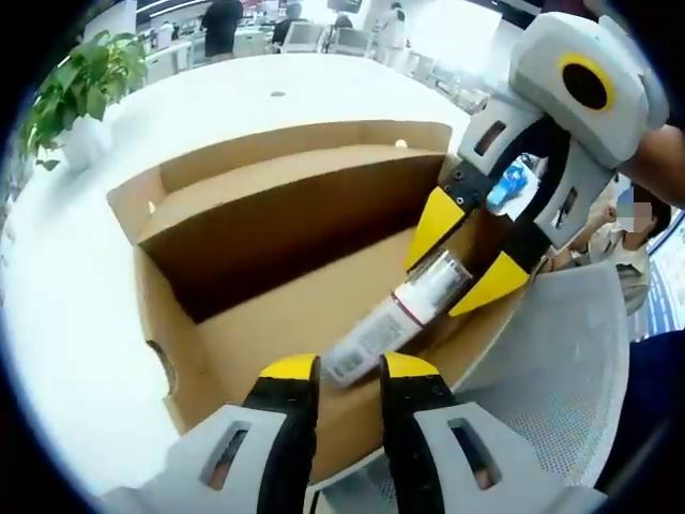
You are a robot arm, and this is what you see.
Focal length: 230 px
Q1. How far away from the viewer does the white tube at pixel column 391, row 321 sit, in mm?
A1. Approximately 123mm.

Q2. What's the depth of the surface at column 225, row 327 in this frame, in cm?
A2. I'd say 16cm.

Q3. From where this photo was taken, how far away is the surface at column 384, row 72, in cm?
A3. Close to 73cm.

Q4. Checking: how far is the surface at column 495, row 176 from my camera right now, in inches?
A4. I'd say 4in.

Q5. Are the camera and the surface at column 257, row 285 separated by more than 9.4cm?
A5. Yep.

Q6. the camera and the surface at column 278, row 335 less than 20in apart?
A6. Yep.

